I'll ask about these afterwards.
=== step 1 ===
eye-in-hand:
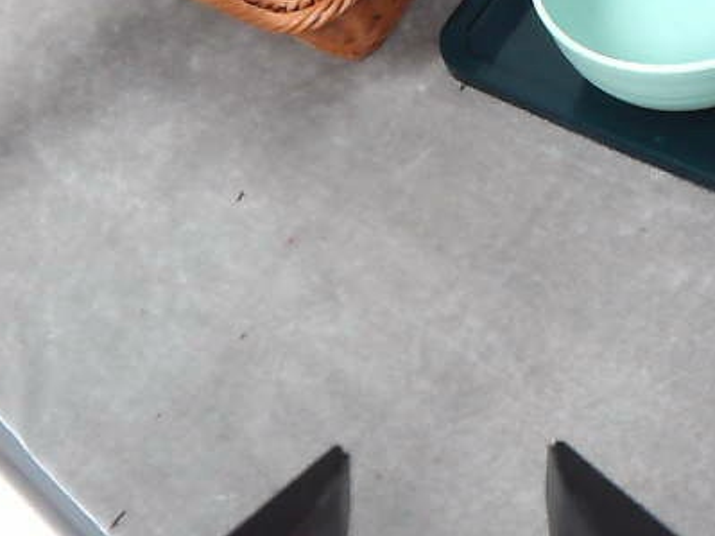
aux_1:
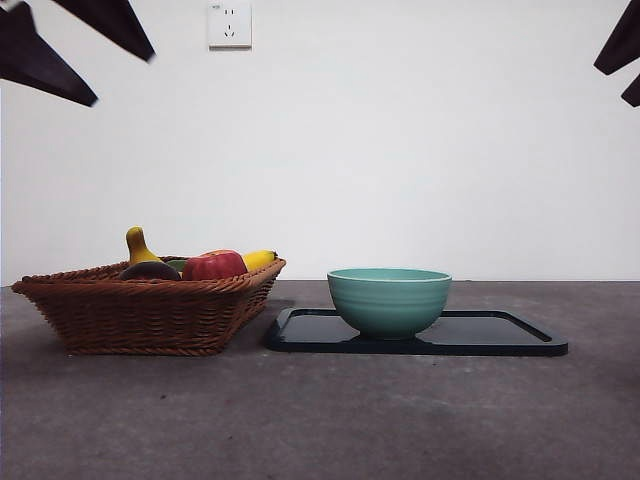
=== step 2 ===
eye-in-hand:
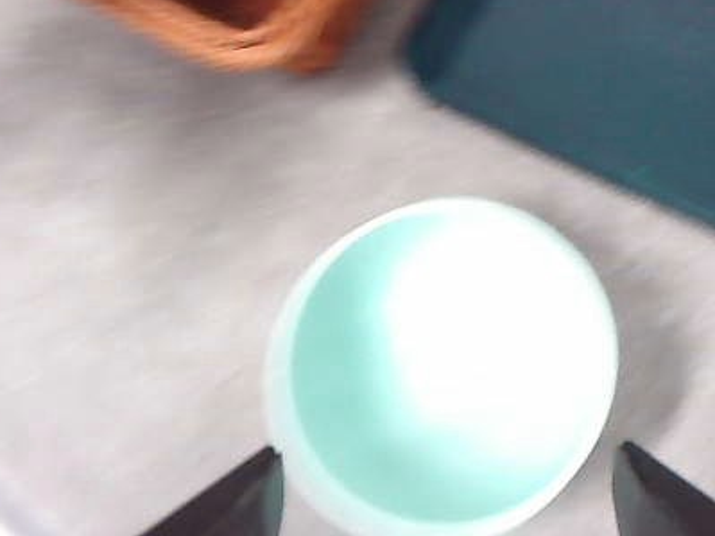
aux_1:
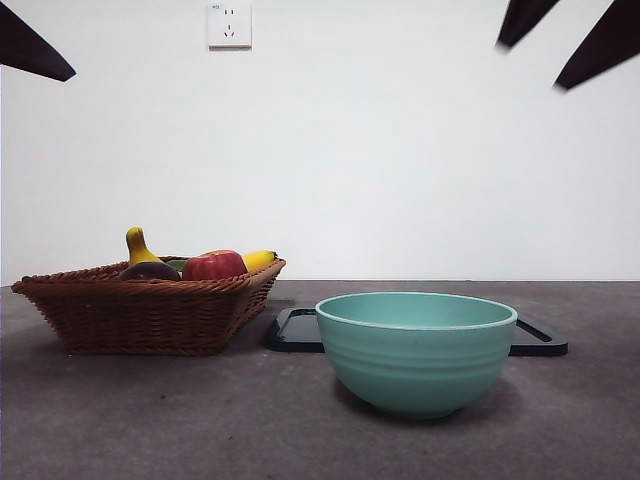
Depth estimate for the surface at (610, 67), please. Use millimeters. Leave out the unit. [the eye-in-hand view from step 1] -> 288
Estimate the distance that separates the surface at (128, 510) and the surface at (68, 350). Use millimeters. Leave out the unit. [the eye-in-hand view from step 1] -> 93
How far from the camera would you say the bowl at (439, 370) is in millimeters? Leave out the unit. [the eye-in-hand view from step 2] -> 321
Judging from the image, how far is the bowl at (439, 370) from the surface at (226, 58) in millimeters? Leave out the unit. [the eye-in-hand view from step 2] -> 155
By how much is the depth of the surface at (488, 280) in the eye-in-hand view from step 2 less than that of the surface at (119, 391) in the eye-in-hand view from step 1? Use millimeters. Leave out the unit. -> 76
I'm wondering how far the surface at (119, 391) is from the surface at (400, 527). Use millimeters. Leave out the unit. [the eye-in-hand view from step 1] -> 155
